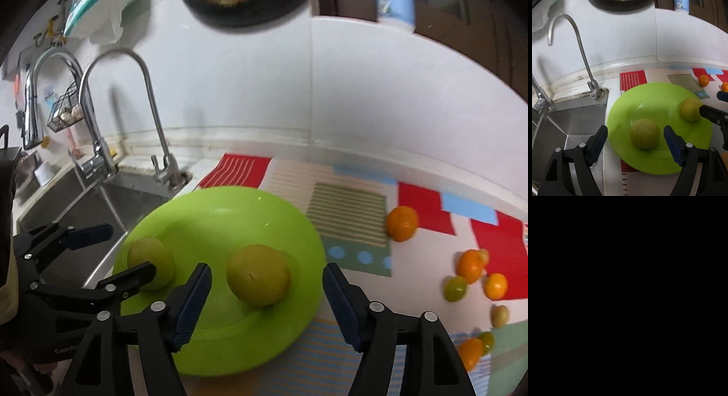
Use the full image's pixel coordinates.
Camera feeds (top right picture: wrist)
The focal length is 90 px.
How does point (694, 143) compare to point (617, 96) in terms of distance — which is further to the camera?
point (617, 96)

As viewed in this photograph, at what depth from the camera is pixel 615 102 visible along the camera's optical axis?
0.212 metres

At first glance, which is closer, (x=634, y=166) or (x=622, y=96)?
(x=634, y=166)

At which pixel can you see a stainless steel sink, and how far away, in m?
[561, 120], 0.315 m

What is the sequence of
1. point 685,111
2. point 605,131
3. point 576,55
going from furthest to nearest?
point 576,55 > point 685,111 > point 605,131

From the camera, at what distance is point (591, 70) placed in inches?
12.79

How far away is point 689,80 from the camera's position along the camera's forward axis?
10.67 inches

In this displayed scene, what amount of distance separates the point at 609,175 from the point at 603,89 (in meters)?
0.256

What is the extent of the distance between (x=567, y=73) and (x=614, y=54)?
218 mm

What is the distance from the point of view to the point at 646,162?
114 mm

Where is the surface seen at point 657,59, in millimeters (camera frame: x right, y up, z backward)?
(100, 145, -318)

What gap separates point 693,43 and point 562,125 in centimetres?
67.4

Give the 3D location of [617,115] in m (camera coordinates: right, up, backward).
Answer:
(-0.025, -0.037, -0.189)

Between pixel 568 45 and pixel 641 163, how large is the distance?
1.326 feet

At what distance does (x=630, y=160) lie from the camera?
0.386ft

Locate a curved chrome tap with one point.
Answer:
(582, 57)

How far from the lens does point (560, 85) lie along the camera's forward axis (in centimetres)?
34.0

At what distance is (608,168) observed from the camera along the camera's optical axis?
0.120m

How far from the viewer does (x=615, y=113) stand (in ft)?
0.628
